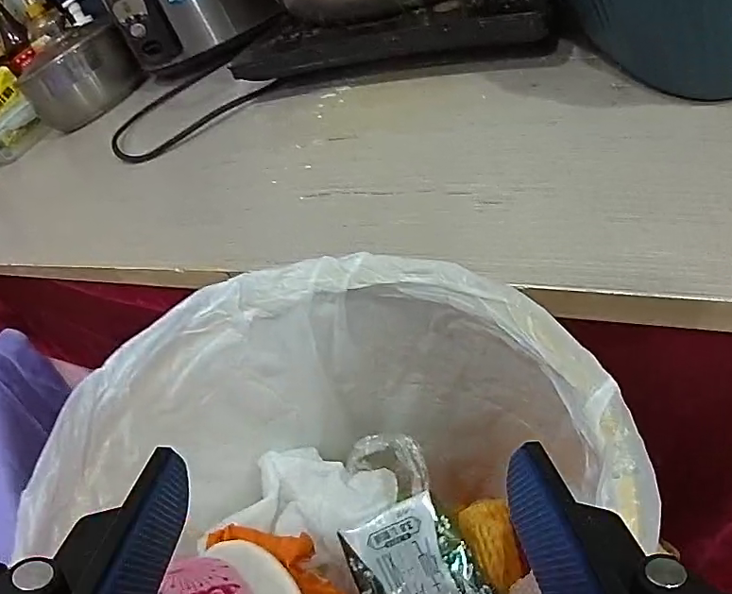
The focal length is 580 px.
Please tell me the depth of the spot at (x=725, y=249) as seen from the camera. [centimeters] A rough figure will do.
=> 21 centimeters
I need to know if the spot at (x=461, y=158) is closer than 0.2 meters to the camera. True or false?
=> false
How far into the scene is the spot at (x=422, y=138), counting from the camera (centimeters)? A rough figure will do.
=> 35 centimeters
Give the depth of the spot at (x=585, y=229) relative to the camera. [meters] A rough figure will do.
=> 0.25 meters
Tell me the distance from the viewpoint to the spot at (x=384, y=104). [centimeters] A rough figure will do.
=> 40 centimeters
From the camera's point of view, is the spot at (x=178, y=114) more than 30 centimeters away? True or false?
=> true
